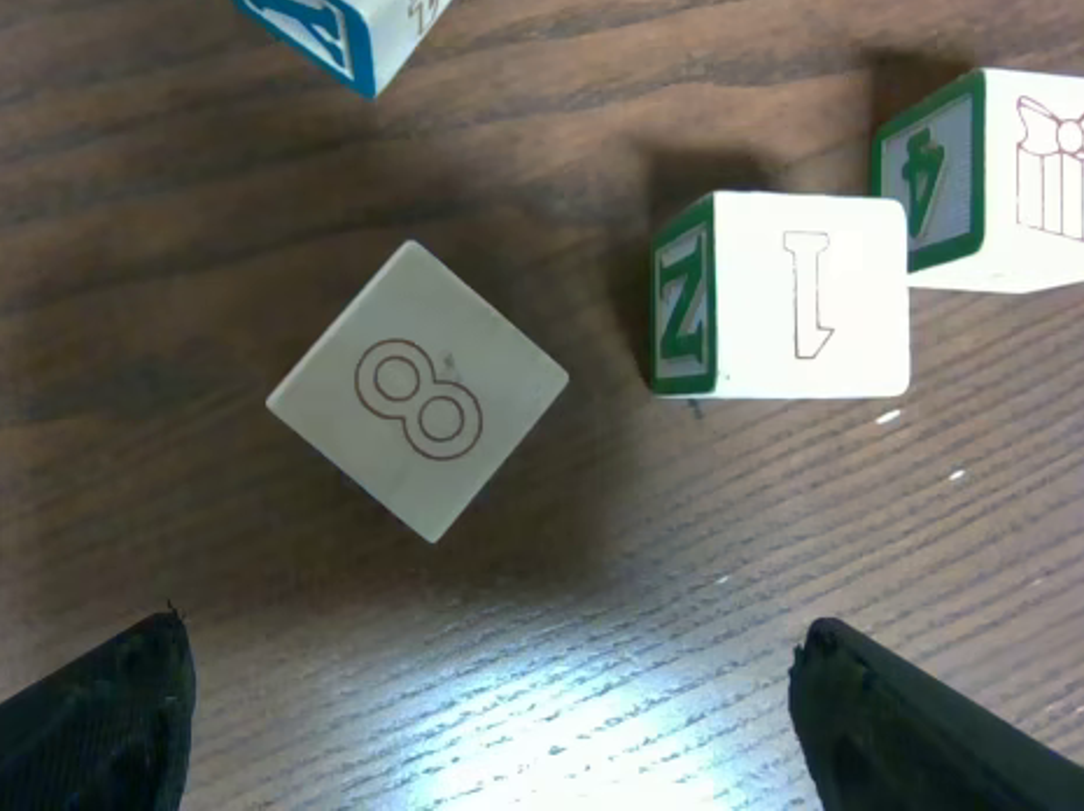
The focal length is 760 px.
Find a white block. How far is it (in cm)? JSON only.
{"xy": [777, 266], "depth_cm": 11.1}
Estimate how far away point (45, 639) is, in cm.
12.4
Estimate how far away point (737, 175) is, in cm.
14.2
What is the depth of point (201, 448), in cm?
12.8
